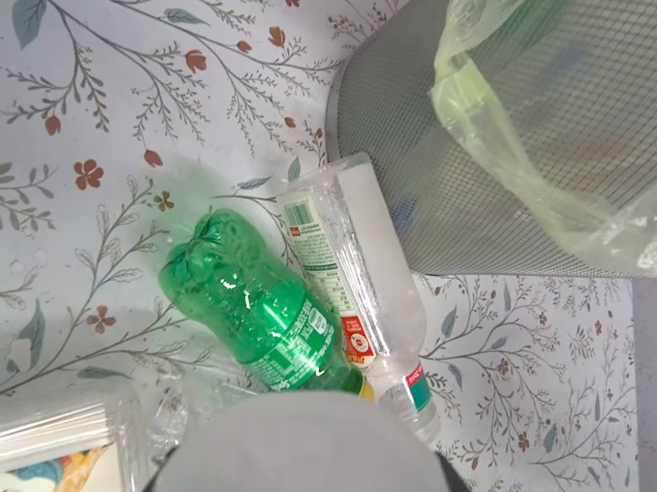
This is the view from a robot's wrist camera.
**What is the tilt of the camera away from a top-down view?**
36°

